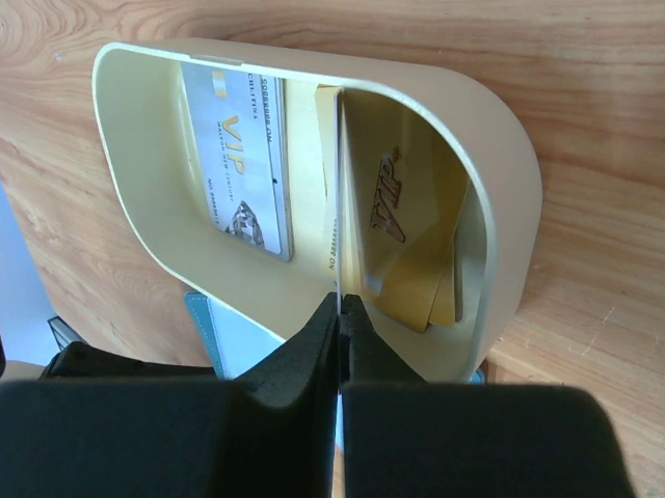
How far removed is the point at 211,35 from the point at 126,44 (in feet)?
0.143

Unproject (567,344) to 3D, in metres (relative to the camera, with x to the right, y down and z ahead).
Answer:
(0.078, 0.032, 0.142)

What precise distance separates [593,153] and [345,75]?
6.9cm

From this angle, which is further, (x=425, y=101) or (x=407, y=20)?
(x=407, y=20)

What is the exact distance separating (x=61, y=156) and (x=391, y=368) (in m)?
0.395

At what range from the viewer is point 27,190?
497mm

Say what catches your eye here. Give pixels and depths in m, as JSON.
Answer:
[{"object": "pale card", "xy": [243, 156], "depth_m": 0.203}, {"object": "yellow card", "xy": [394, 206], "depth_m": 0.150}, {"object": "tan tray", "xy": [135, 156], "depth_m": 0.221}]

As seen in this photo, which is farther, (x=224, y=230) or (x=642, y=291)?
(x=224, y=230)

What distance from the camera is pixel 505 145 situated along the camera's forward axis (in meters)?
0.107

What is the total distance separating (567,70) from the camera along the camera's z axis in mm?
111

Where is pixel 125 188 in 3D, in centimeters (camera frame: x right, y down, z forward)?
(-9.9, -2.9, 22.2)

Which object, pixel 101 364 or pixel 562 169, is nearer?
pixel 562 169

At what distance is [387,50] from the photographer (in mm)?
144

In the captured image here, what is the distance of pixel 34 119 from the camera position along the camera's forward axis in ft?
1.295

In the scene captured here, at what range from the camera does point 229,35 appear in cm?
19.2

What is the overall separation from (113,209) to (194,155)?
158 mm

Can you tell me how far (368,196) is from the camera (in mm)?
153

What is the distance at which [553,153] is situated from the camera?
4.81 inches
